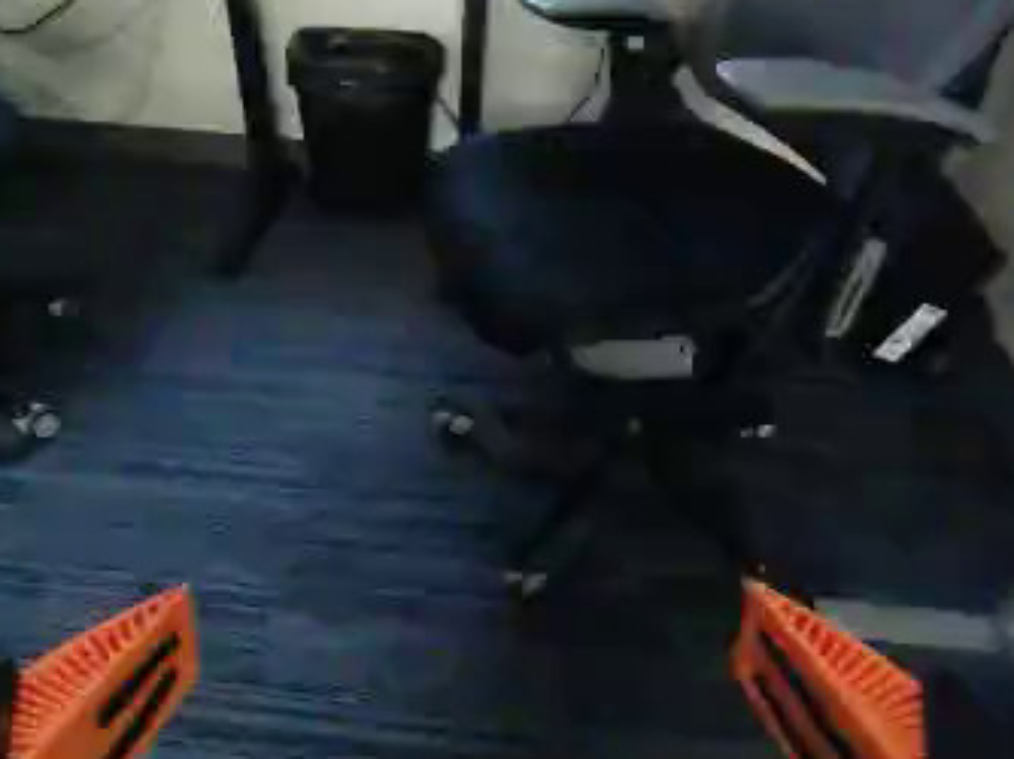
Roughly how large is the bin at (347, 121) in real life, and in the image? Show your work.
Actual span ≈ 31.7 cm
Edge pixels: (302, 121), (429, 121)
Apparent span = 429 − 302 = 127 px
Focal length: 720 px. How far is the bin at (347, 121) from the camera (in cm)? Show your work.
Depth = focal length × actual span ÷ apparent span = 720 × 31.7 ÷ 127 = 179.7 cm
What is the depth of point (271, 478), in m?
1.29
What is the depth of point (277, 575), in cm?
114.4
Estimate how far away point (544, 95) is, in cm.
190.5
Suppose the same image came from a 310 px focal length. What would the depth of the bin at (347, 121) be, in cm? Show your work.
Depth = focal length × actual span ÷ apparent span = 310 × 31.7 ÷ 127 = 77.4 cm
